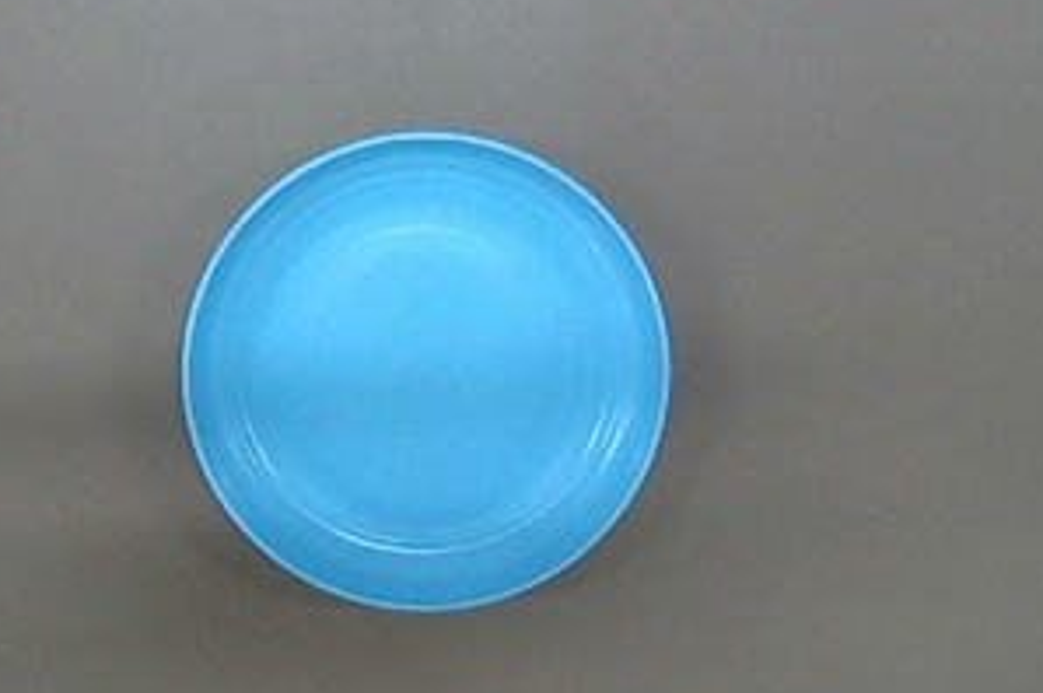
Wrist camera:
Q: Would the blue plate near (425, 362) make it through a 36 centimetres-wide passage? Reply YES or NO.
A: YES
